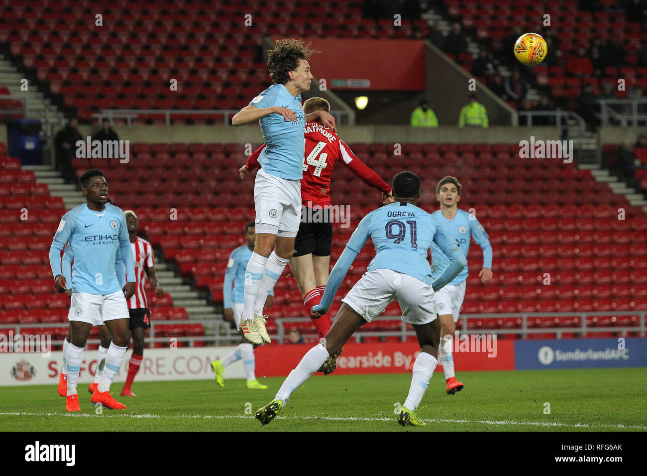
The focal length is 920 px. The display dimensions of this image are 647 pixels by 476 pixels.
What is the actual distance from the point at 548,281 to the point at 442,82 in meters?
8.03

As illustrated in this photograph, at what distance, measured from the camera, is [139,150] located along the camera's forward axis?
2125 cm

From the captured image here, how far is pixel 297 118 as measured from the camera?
25.8 ft

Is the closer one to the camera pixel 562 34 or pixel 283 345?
pixel 283 345

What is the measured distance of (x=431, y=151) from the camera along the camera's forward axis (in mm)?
23047

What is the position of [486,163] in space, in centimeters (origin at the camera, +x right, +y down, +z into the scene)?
(408, -188, 2308)

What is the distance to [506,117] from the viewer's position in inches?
973

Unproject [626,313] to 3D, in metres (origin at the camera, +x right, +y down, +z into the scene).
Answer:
(5.96, 1.49, 18.12)

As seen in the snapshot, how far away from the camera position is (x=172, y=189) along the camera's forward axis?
20516 mm

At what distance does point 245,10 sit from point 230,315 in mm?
14546

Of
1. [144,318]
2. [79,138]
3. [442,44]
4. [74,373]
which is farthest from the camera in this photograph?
[442,44]

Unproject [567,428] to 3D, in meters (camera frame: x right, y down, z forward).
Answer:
(1.95, 1.52, 7.37)

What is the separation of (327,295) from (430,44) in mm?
20617

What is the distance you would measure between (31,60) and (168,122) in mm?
4338

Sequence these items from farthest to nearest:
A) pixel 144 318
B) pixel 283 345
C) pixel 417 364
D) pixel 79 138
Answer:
pixel 79 138
pixel 283 345
pixel 144 318
pixel 417 364

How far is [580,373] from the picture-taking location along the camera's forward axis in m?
16.3

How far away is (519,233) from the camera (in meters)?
21.6

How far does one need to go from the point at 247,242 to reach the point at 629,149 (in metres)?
13.8

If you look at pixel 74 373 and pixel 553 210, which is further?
pixel 553 210

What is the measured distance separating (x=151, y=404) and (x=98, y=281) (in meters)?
1.76

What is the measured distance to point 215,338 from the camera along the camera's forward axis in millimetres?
16672

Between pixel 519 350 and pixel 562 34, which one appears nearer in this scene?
pixel 519 350

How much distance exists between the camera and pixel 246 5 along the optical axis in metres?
26.4
